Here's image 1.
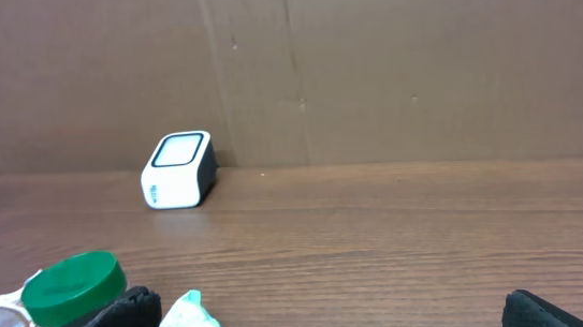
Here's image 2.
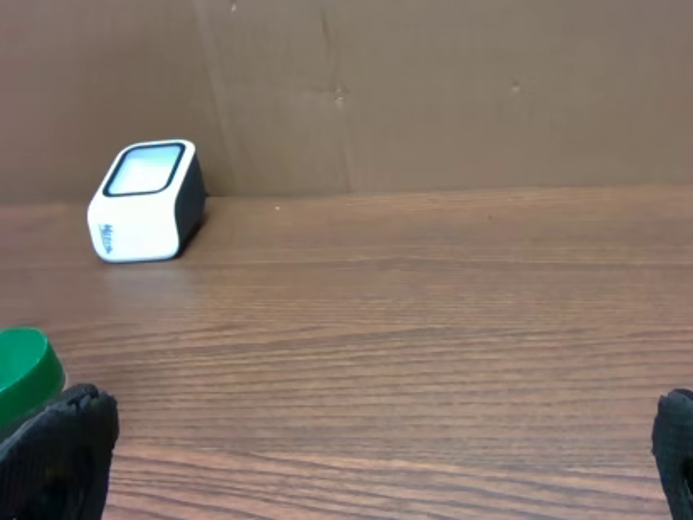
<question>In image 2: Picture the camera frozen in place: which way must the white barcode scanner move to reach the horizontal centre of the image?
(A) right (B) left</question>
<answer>(A)</answer>
